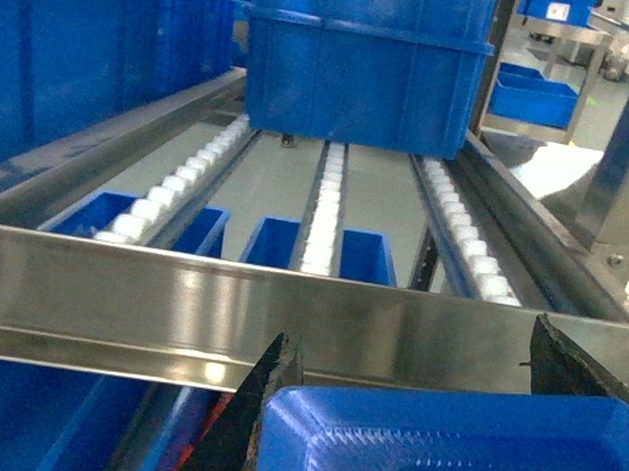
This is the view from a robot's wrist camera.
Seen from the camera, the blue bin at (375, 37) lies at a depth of 27.9 inches.
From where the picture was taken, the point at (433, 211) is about 24.3 inches away.
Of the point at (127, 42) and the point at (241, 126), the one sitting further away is the point at (241, 126).
